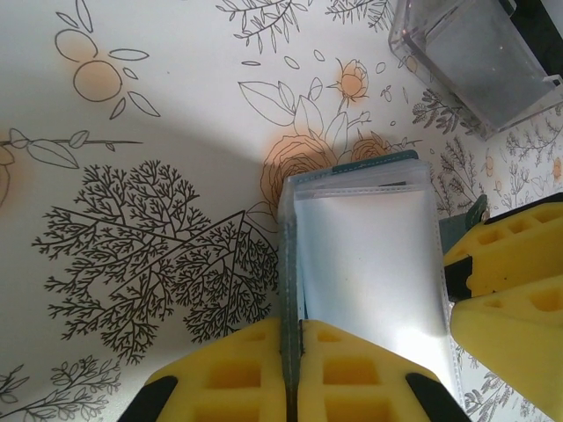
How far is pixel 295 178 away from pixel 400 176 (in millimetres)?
44

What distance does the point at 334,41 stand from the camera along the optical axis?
149 millimetres

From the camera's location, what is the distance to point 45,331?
0.294ft

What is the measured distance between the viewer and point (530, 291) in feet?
0.353

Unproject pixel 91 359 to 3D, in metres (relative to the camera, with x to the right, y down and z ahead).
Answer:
(-0.055, 0.042, 0.096)

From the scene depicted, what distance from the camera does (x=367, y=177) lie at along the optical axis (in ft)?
0.439

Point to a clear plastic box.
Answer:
[479,54]

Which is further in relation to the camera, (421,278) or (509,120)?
(509,120)

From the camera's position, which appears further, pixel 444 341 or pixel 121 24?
pixel 444 341

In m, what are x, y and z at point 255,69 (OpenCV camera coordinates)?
(-0.011, -0.053, 0.126)

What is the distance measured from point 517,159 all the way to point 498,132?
5.7 centimetres

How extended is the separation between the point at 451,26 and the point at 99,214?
0.565ft

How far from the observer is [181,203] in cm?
11.0

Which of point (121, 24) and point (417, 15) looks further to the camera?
point (417, 15)

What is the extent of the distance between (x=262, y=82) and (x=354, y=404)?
0.109m

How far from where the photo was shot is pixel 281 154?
0.436 feet

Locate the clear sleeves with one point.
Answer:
[365,255]

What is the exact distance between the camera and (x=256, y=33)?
126 mm

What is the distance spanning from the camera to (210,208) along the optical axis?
11.6cm
